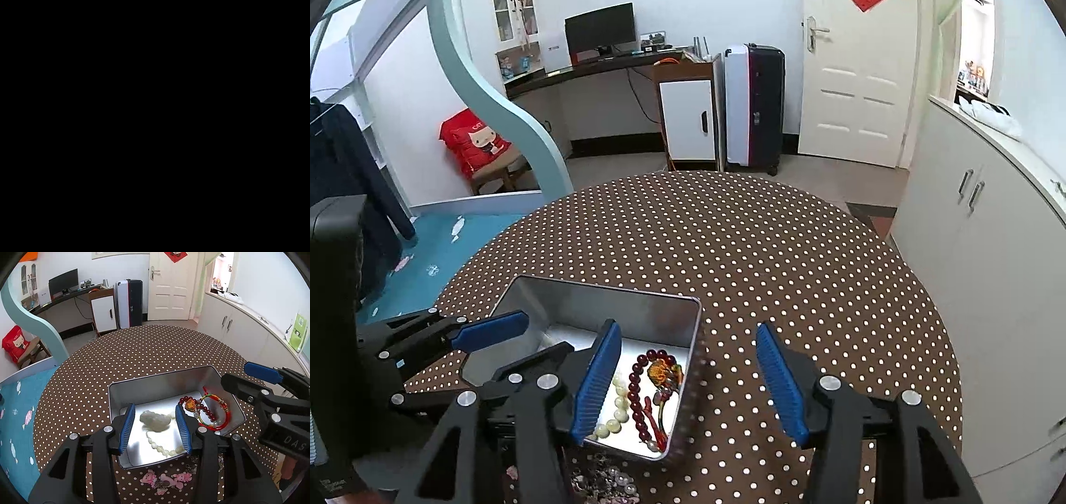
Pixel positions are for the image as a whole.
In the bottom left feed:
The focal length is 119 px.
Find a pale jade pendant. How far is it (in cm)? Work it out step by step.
Position in the image: (155, 420)
Opposite edges: (139, 418), (169, 425)
Apparent size = √((169 - 139)² + (425 - 418)²) = 31 px
Real size ≈ 4.2 cm
Distance = focal length × real size / apparent size = 119 × 4.2 / 31 = 16.1 cm
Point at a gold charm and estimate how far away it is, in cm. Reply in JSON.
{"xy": [190, 405], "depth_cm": 17.9}
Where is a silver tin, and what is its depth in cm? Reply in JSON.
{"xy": [155, 385], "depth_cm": 15.8}
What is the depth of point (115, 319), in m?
1.296
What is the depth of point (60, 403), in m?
0.171
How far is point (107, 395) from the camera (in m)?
0.193
